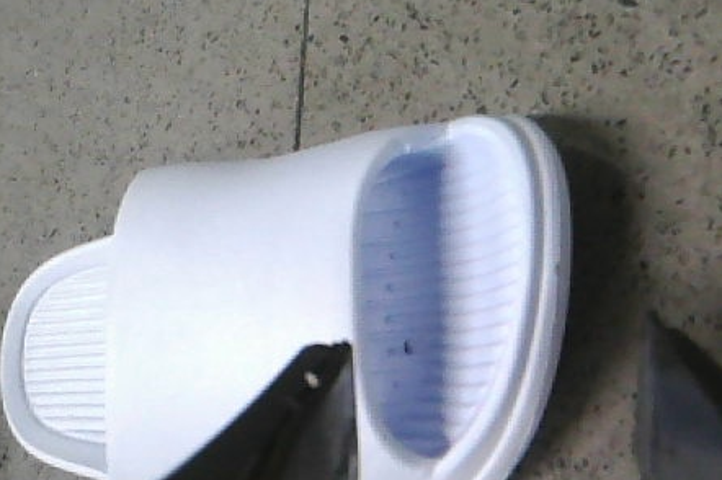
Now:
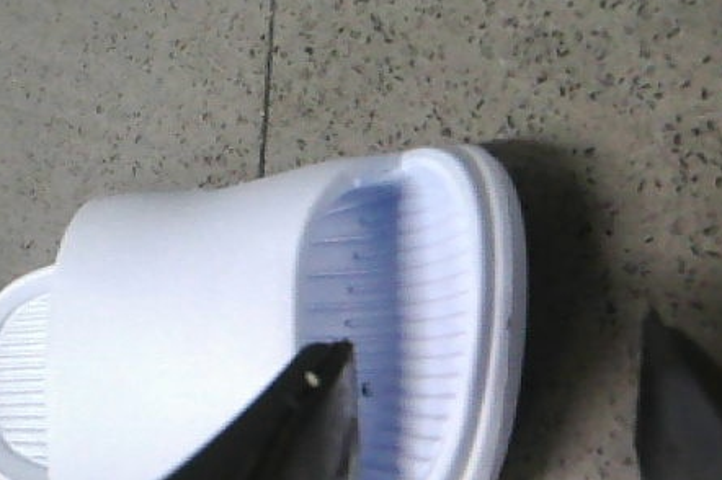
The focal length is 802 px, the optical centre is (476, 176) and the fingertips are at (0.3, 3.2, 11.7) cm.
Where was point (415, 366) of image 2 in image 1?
[459, 322]
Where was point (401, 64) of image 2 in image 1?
[436, 49]
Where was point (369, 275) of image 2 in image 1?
[411, 241]
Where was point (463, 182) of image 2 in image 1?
[512, 143]
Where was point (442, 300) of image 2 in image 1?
[488, 257]
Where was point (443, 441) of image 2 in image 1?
[490, 386]
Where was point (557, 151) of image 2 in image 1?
[590, 123]
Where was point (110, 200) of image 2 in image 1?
[163, 169]
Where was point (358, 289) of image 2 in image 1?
[399, 255]
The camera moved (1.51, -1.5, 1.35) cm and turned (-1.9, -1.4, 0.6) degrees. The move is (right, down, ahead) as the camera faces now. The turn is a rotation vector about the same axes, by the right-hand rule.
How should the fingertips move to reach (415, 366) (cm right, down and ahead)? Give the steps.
Same point in image 1: (459, 322)
Lens distortion: small
Without the rotation = (459, 322) rotated by (1.9, 1.4, -0.6) degrees = (480, 295)
Parallax in y = 295 − 366 = -71 px
Pixels from centre = 295 − 176 = 119 px
Depth = (focal length × move down − pixels from centre × move ahead) ÷ parallax = (802 × (-1.5) − 119 × 1.35) ÷ (-71) = (-1203 − 160.65) ÷ (-71) = -1363.65 ÷ (-71) = 19.2 cm
Right of the camera = (x − centre x) × depth ÷ focal length = (415 − 476) × 19.2 ÷ 802 = -1.5 cm
Down from the camera = (y − centre y) × depth ÷ focal length = (366 − 176) × 19.2 ÷ 802 = 4.5 cm
Offset = (right, down, depth) − fingertips = (-1.5, 4.5, 19.2) − (0.3, 3.2, 11.7) = (-1.8, 1.3, 7.5) cm
If I closed now, would that point be between the fingertips? no
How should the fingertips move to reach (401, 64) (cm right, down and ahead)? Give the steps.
Same point in image 1: (436, 49)
Lens distortion: small
Without the rotation = (436, 49) rotated by (1.9, 1.4, -0.6) degrees = (454, 22)
Parallax in x = 454 − 401 = 53 px
Pixels from centre = 454 − 476 = -22 px
Depth = (focal length × move right − pixels from centre × move ahead) ÷ parallax = (802 × 1.51 − (-22) × 1.35) ÷ 53 = (1211.02 − (-29.7)) ÷ 53 = 1240.72 ÷ 53 = 23.4 cm
Right of the camera = (x − centre x) × depth ÷ focal length = (401 − 476) × 23.4 ÷ 802 = -2.2 cm
Down from the camera = (y − centre y) × depth ÷ focal length = (64 − 176) × 23.4 ÷ 802 = -3.3 cm
Offset = (right, down, depth) − fingertips = (-2.2, -3.3, 23.4) − (0.3, 3.2, 11.7) = (-2.5, -6.5, 11.7) cm
If I closed now, would that point be between the fingertips? no
